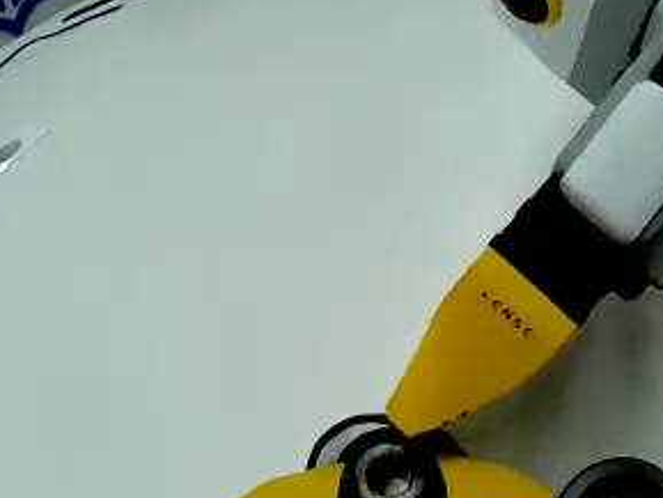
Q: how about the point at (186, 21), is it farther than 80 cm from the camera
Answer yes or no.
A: no
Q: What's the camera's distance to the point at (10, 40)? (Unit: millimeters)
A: 1687 mm
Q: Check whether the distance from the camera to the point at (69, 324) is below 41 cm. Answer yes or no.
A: yes
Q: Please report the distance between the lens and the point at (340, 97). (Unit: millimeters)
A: 318 mm
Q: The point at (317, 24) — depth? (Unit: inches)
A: 17.5 in
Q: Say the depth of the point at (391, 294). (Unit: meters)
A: 0.192 m
